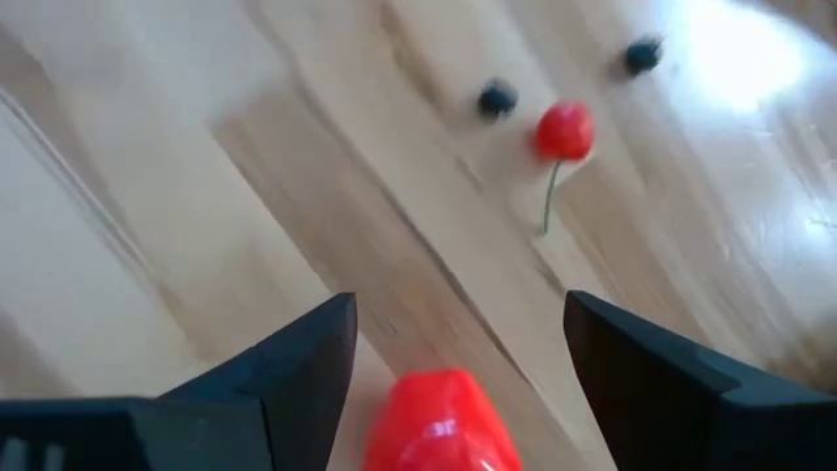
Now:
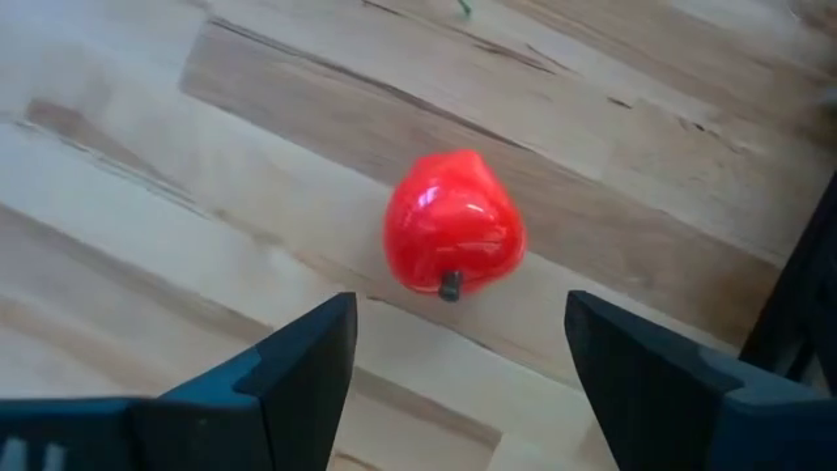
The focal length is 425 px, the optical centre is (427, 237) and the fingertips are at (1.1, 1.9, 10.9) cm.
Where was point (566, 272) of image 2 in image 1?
out of view
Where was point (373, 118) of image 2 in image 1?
[402, 278]
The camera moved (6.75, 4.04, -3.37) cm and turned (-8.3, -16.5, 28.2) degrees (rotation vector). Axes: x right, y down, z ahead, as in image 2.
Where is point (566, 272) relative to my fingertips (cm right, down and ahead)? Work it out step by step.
In image 1: out of view, so can't triangulate
Depth ~ 20.6 cm
Right of the camera = (x - centre x) * depth / focal length = (566 - 427) * 20.6 / 425 = 6.7 cm
Down from the camera = (y - centre y) * depth / focal length = (272 - 237) * 20.6 / 425 = 1.7 cm
Offset = (right, down, depth) - fingertips = (6.7, 1.7, 20.6) - (1.1, 1.9, 10.9) = (5.6, -0.2, 9.7) cm
Between the fingers? no
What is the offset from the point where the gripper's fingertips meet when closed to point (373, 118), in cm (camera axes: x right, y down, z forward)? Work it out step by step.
In image 1: (402, 278)
Lens distortion: small
Corrected for the turn = (402, 278) rotated by (8.3, 16.5, -28.2) degrees = (529, 195)
Disparity in x = 529 - 373 = 156 px
Pixels from centre = 529 - 427 = 102 px
Depth = (focal length * move right - pixels from centre * move ahead) / disparity = (425 * 6.75 - 102 * (-3.37)) / 156 = (2868.75 - (-343.74)) / 156 = 3212.49 / 156 = 20.6 cm
Right of the camera = (x - centre x) * depth / focal length = (373 - 427) * 20.6 / 425 = -2.6 cm
Down from the camera = (y - centre y) * depth / focal length = (118 - 237) * 20.6 / 425 = -5.8 cm
Offset = (right, down, depth) - fingertips = (-2.6, -5.8, 20.6) - (1.1, 1.9, 10.9) = (-3.7, -7.7, 9.7) cm
Between the fingers? no
